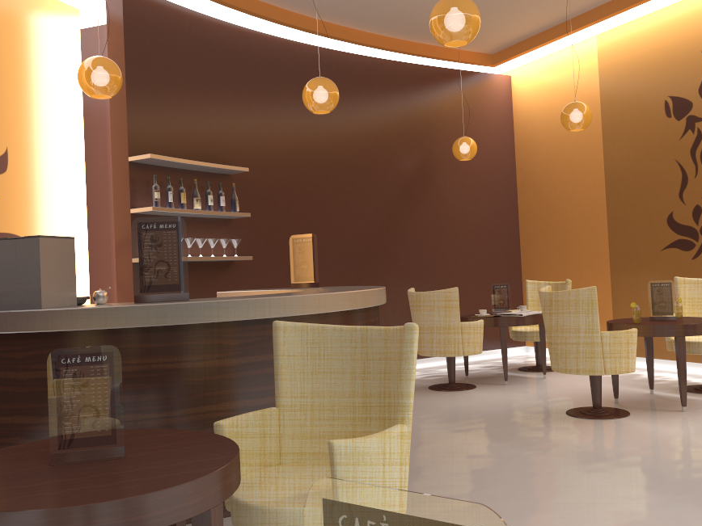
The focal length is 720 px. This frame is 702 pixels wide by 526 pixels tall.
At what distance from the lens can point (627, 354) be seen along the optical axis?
5387 mm

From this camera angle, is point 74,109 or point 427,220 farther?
point 427,220

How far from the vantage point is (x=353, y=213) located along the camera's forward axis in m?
8.36

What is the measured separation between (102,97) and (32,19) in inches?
69.2

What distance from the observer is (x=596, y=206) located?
8567mm

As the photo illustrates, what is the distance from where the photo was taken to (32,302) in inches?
130

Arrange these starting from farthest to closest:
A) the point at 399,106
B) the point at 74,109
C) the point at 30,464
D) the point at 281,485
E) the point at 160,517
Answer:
the point at 399,106, the point at 74,109, the point at 281,485, the point at 30,464, the point at 160,517

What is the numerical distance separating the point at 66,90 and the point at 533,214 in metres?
5.92

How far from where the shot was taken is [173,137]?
21.6 feet

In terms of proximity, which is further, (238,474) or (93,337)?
(93,337)

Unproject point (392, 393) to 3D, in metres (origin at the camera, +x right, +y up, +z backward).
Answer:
(0.15, -0.48, -2.66)

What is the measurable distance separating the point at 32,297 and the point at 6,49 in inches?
137

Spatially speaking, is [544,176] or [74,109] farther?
[544,176]

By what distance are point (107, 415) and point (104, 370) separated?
5.3 inches

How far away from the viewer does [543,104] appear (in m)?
9.27

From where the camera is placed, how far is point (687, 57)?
742 centimetres

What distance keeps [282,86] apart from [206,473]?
6.35 metres

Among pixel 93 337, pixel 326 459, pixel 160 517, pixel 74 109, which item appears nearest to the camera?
pixel 160 517

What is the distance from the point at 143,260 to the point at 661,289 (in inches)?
175

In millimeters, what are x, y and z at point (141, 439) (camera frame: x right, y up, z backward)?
(-693, -585, -2382)

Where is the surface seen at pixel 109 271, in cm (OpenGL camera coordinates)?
(-240, -9, -710)

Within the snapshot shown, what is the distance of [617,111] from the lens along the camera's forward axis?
27.0 ft

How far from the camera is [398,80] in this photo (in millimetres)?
8845
